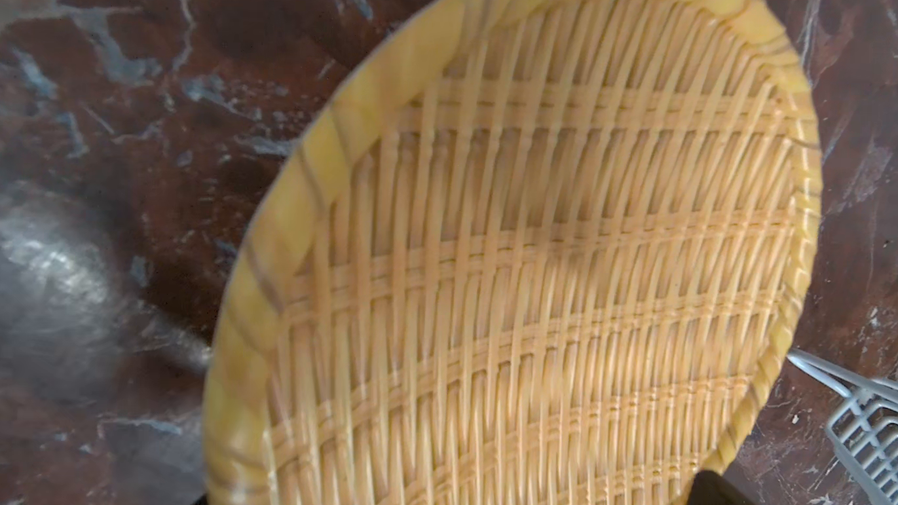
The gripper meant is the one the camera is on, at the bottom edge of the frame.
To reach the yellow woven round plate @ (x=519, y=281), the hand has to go right.
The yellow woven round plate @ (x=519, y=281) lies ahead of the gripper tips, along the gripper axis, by 3.2cm.
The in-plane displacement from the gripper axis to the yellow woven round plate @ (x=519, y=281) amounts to 1.2cm right and 3.1cm up.
